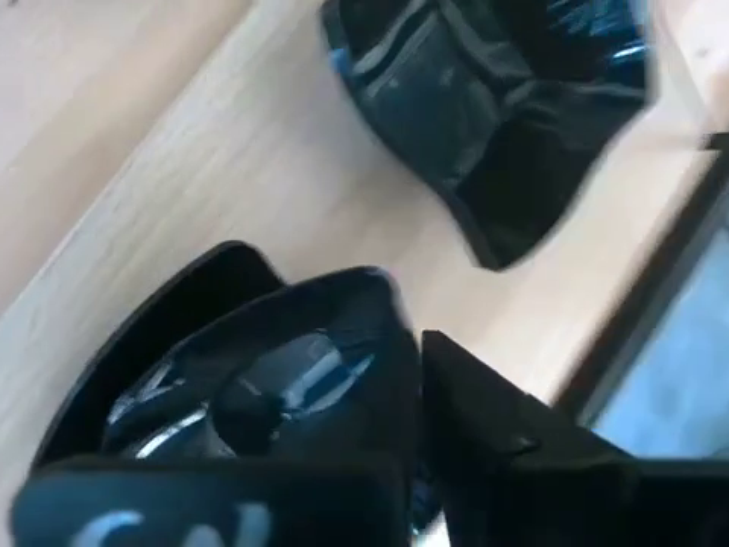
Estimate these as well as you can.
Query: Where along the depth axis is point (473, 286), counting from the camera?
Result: 20.2 centimeters.
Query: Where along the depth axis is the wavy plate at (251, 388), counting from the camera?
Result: 11.7 centimeters.
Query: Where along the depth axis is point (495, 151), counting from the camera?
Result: 15.4 centimeters.
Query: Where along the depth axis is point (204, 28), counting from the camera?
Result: 16.7 centimeters.
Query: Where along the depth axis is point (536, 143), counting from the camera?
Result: 15.7 centimeters.
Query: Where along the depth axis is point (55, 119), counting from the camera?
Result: 15.3 centimeters.
